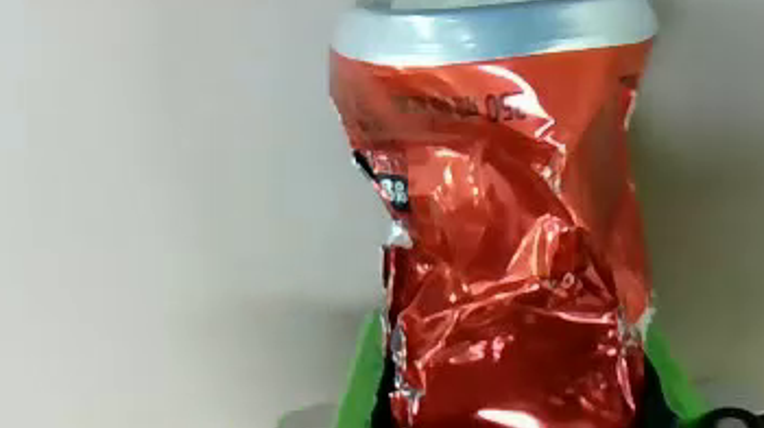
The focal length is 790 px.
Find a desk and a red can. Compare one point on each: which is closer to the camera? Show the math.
Desk: pixel (42, 171), depth ≈ 14.0 cm
Red can: pixel (500, 324), depth ≈ 10.9 cm
Comparison: 10.9 < 14.0
Closer: red can
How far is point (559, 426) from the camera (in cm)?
10.7
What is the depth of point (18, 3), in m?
0.133
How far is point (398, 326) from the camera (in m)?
0.112
